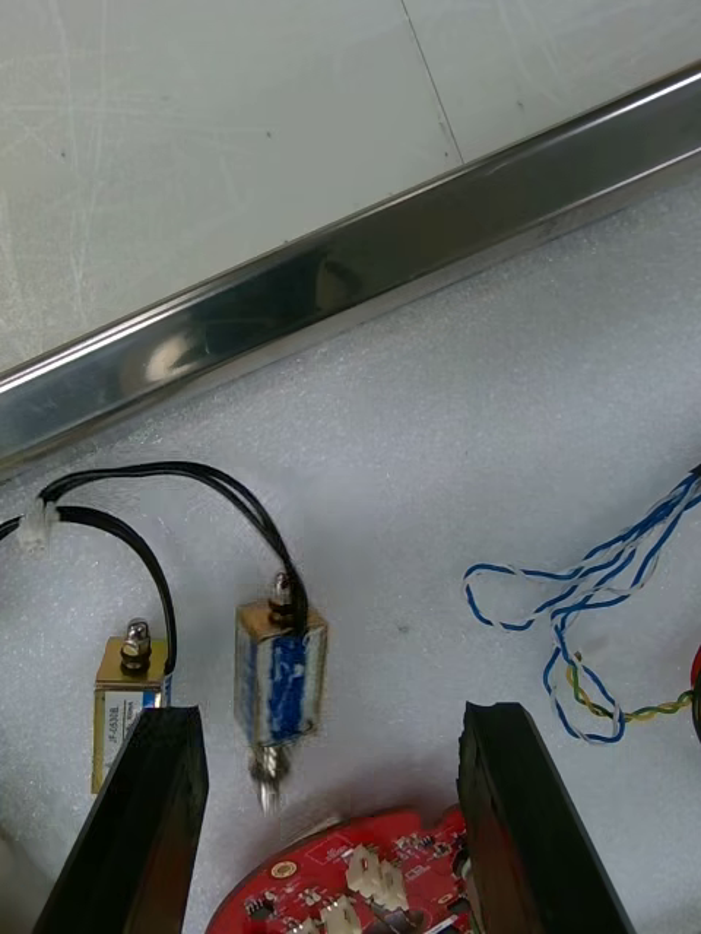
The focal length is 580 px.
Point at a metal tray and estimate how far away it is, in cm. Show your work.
Location: (364, 273)
Endpoints: (329, 227), (364, 301)
Size in the image = sqrt((364 - 329)^2 + (301 - 227)^2) = 82 px
Real size: about 1.1 cm
Depth = focal length * real size / size in the image = 580 * 1.1 / 82 = 7.8 cm
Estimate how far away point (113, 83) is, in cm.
9.9
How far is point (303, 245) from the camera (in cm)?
8.2
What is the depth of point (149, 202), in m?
0.106
